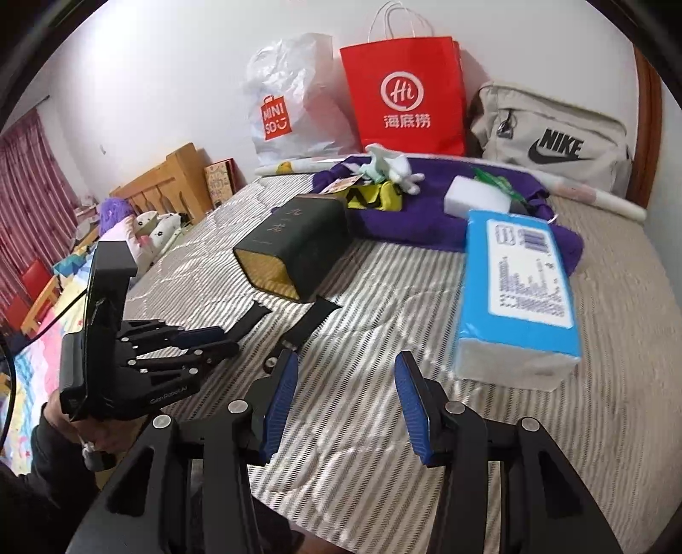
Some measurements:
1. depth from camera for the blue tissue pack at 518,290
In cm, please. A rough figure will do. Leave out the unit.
15
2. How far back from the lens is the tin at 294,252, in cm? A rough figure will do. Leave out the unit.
24
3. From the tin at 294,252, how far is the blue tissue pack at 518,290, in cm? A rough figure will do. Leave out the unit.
19
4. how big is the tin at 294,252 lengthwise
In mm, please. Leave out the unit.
136
